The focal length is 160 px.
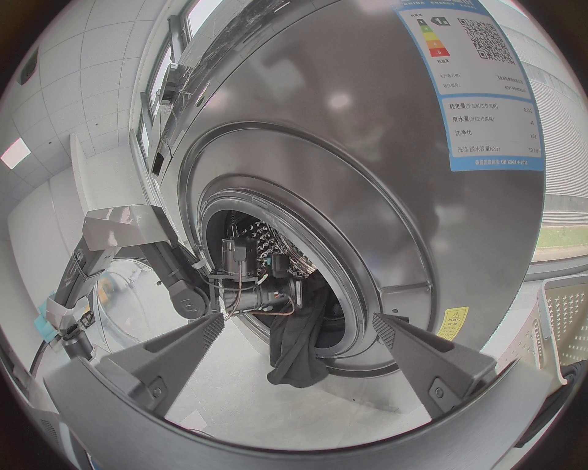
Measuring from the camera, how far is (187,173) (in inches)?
8.06

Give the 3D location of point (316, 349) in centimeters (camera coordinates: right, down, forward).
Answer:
(4.1, 20.9, 25.1)

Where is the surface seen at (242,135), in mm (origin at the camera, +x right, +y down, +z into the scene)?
(-44, -85, 119)

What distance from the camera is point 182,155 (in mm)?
185

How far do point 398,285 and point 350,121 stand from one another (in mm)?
119

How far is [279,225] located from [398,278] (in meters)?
0.11

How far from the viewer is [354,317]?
151 millimetres

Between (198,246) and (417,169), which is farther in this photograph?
(198,246)

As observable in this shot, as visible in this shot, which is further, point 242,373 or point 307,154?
point 242,373

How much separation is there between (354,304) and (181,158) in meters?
0.29

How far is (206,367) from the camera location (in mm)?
551

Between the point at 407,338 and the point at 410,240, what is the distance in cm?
5.8

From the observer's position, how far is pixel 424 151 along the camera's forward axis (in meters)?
0.06

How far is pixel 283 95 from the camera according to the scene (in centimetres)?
8.3

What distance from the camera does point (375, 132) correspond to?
6.9 centimetres

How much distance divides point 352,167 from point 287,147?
49 mm

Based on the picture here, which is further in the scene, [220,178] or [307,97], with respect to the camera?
[220,178]

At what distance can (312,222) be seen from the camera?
0.435 feet

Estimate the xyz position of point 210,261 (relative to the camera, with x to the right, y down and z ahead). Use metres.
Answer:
(-0.181, 0.058, 0.320)

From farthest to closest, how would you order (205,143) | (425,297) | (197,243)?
1. (197,243)
2. (205,143)
3. (425,297)

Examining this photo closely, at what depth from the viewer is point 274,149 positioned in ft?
0.37

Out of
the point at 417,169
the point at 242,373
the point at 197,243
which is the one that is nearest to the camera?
the point at 417,169
